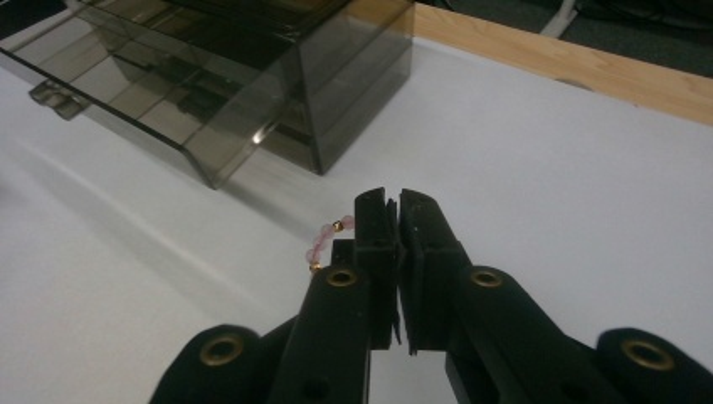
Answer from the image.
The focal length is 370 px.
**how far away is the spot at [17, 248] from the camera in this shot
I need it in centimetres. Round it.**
25cm or so.

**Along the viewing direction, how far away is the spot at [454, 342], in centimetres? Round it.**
Its depth is about 8cm.

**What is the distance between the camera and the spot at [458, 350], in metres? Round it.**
0.07m or so.

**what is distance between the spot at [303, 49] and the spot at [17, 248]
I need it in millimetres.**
The distance is about 237mm.

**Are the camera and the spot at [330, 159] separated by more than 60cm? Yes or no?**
No

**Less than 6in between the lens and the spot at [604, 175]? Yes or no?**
No

